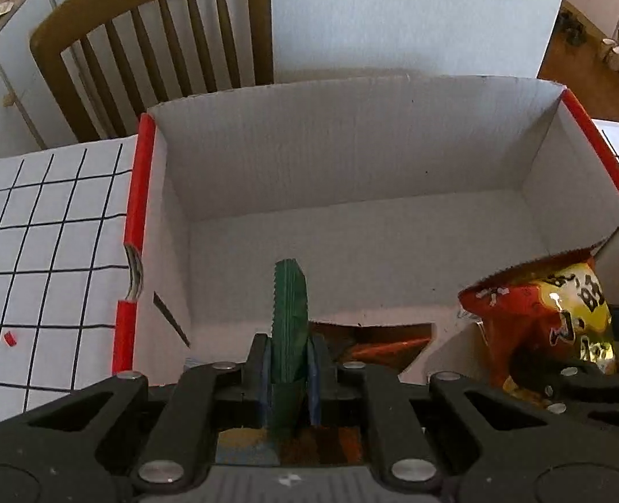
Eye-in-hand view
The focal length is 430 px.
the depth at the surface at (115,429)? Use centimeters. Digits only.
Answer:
6.9
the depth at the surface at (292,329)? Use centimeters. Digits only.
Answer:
13.3
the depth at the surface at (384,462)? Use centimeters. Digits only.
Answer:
6.2
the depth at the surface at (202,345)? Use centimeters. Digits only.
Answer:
26.5
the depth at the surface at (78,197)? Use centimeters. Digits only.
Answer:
33.1
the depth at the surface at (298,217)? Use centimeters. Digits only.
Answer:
31.6
